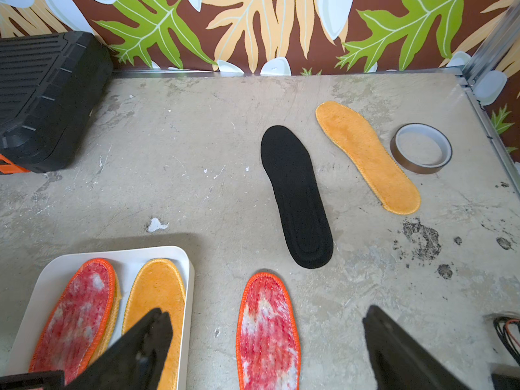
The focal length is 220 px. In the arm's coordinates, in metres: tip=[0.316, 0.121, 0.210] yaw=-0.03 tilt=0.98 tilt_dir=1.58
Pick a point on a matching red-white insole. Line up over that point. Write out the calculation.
Matching red-white insole: pixel (267, 351)
Spot straight below the gripper: (272, 325)
Offset right in the image: about -0.006 m
Offset up in the image: about -0.024 m
Image right, in the arm's axes = (cos(yaw), sin(yaw)) = (cos(-0.03), sin(-0.03)) = (1.000, -0.030)
Image up, in the arm's axes = (-sin(yaw), cos(yaw)) = (0.030, 1.000)
Move = offset right * image right + offset up * image up = -0.006 * (1.000, -0.030) + (-0.024) * (0.030, 1.000) = (-0.007, -0.024) m
Goal = tip + move = (0.316, 0.121) + (-0.007, -0.024) = (0.309, 0.097) m
Length of the move = sqrt((-0.007)^2 + (-0.024)^2) = 0.025 m
Lined up to begin with (within 0.02 m)? 0.025 >= 0.02, so no
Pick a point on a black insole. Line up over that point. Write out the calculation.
Black insole: pixel (297, 199)
Spot straight below the gripper: (272, 325)
Offset right in the image: about 0.040 m
Offset up in the image: about 0.156 m
Image right, in the arm's axes = (cos(yaw), sin(yaw)) = (cos(-0.03), sin(-0.03)) = (1.000, -0.030)
Image up, in the arm's axes = (-sin(yaw), cos(yaw)) = (0.030, 1.000)
Move = offset right * image right + offset up * image up = 0.040 * (1.000, -0.030) + 0.156 * (0.030, 1.000) = (0.045, 0.155) m
Goal = tip + move = (0.316, 0.121) + (0.045, 0.155) = (0.361, 0.276) m
Length of the move = sqrt(0.045^2 + 0.155^2) = 0.161 m
Lined up to begin with (within 0.02 m)? 0.161 >= 0.02, so no
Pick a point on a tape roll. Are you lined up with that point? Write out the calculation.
Tape roll: pixel (421, 149)
Spot straight below the gripper: (272, 325)
Offset right in the image: about 0.254 m
Offset up in the image: about 0.243 m
Image right, in the arm's axes = (cos(yaw), sin(yaw)) = (cos(-0.03), sin(-0.03)) = (1.000, -0.030)
Image up, in the arm's axes = (-sin(yaw), cos(yaw)) = (0.030, 1.000)
Move = offset right * image right + offset up * image up = 0.254 * (1.000, -0.030) + 0.243 * (0.030, 1.000) = (0.261, 0.235) m
Goal = tip + move = (0.316, 0.121) + (0.261, 0.235) = (0.577, 0.356) m
Length of the move = sqrt(0.261^2 + 0.235^2) = 0.351 m
Lined up (within 0.02 m)? 0.351 >= 0.02, so no
